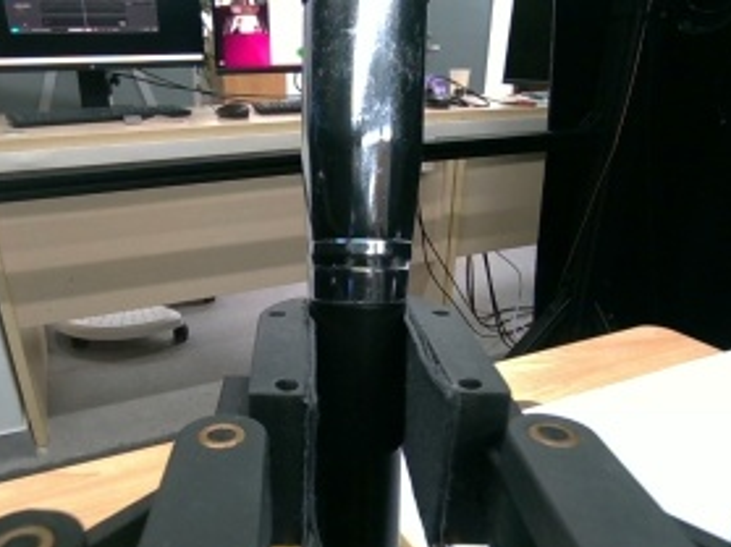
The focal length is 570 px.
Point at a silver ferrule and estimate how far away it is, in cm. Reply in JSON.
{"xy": [362, 61], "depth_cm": 9.1}
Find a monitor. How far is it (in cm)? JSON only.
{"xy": [85, 35], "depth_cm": 143.4}
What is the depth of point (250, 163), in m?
1.035
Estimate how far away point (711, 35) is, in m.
1.190
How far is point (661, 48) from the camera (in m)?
1.199
